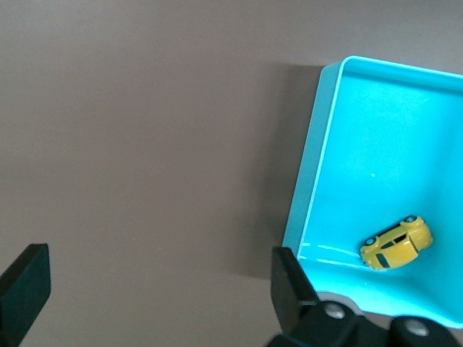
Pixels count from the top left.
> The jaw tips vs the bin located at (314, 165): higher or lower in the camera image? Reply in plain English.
The jaw tips are lower in the camera image.
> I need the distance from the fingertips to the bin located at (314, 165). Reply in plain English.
The bin located at (314, 165) is 365 mm away.
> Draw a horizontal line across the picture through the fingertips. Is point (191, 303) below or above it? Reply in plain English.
In the picture, point (191, 303) is below the fingertips.
